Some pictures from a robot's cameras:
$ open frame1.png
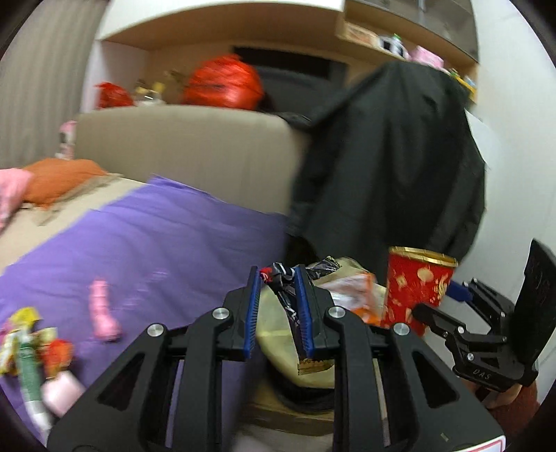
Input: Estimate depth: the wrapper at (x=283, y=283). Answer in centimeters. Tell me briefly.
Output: It's about 12.8cm away.
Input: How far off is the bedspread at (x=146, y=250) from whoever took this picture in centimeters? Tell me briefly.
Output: I'd estimate 42.3cm.
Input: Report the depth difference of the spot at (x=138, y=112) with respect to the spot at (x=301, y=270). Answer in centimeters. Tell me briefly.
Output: By about 59.8cm.
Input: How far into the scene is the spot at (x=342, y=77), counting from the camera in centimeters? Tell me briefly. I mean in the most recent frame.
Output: Close to 100.1cm.
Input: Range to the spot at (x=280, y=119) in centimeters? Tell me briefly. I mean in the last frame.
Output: I'd say 66.8cm.
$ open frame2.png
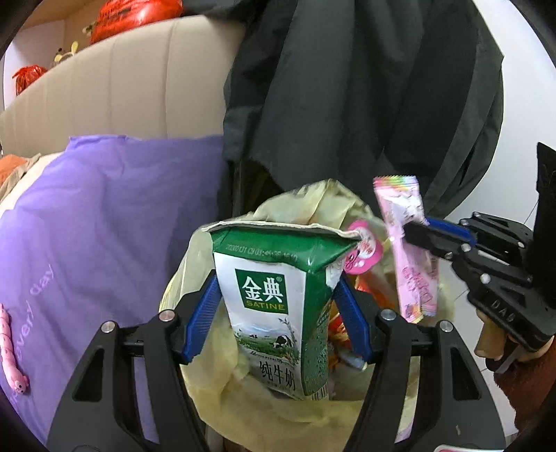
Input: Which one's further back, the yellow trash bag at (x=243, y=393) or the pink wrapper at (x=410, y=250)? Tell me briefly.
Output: The pink wrapper is deeper.
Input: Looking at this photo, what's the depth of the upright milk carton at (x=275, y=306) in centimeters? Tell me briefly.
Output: The upright milk carton at (x=275, y=306) sits about 9.3cm away.
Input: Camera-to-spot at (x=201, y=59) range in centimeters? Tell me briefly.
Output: The camera is 36.2cm from the spot at (x=201, y=59).
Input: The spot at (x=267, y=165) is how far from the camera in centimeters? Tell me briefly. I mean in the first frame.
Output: It's about 70.7cm away.
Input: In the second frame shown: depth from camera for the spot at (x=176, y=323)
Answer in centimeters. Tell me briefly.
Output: Around 6.8cm.
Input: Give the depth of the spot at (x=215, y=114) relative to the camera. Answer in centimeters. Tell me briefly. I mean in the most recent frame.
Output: Around 45.0cm.
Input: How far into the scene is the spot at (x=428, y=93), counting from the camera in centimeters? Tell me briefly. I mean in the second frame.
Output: Roughly 21.6cm from the viewpoint.
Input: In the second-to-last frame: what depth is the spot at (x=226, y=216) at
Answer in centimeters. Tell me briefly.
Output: Looks like 64.6cm.
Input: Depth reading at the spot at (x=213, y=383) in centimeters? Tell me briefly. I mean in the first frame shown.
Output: It's roughly 4.6cm from the lens.
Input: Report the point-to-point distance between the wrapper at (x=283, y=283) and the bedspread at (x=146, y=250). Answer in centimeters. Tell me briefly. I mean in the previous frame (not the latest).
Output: Around 42.3cm, point to point.
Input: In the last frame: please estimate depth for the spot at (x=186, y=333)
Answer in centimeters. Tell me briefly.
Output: 6.6cm from the camera.
